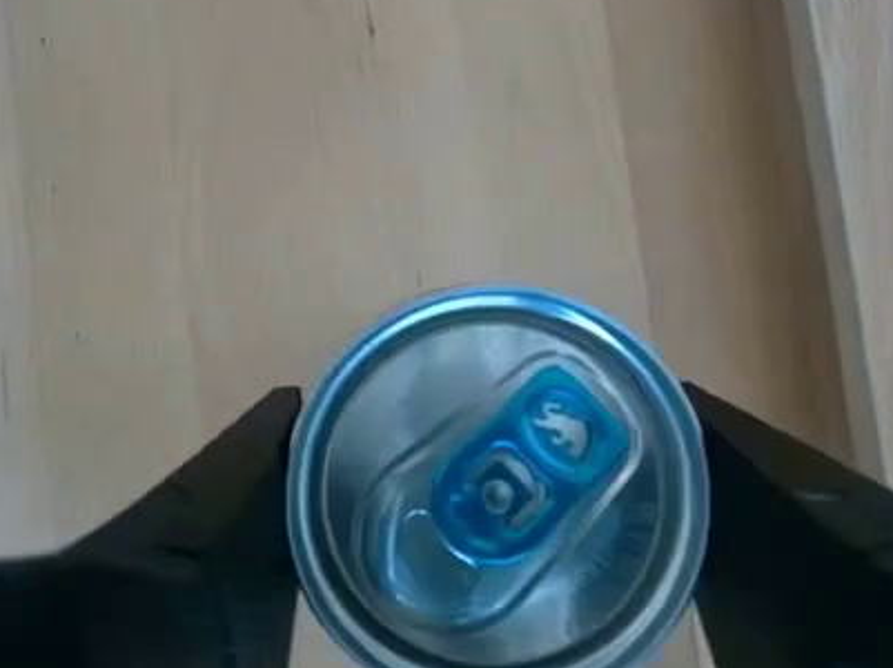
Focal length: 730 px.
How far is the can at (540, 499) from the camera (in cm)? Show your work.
Real size: about 4.9 cm
Edge pixels: (288, 499), (707, 499)
Apparent size = 707 - 288 = 419 px
Distance = focal length * real size / apparent size = 730 * 4.9 / 419 = 8.5 cm
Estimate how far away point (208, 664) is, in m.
0.06
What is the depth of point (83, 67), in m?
0.22
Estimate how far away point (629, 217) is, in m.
0.22
